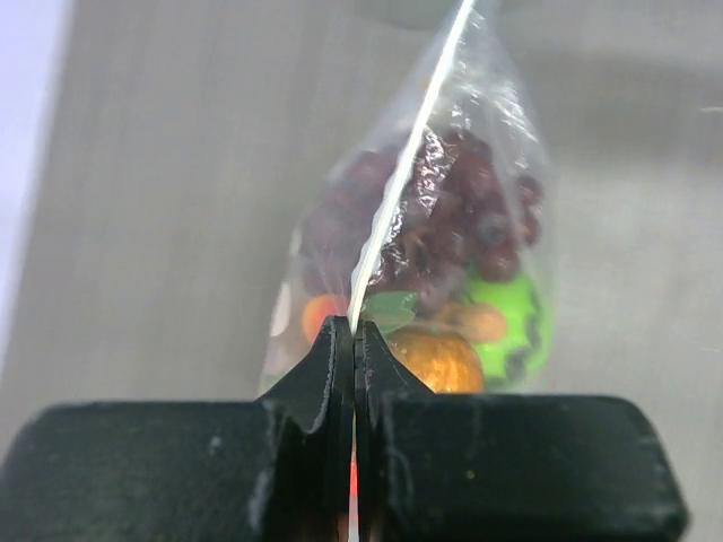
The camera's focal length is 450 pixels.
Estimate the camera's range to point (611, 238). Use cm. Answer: 36.5 centimeters
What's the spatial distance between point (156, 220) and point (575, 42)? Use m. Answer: 0.407 meters
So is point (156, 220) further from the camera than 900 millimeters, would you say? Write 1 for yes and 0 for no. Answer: 0
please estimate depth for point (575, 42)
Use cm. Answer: 37.0 centimeters
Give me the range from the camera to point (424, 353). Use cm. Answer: 17.7 centimeters
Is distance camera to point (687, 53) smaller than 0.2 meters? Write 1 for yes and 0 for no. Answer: 0
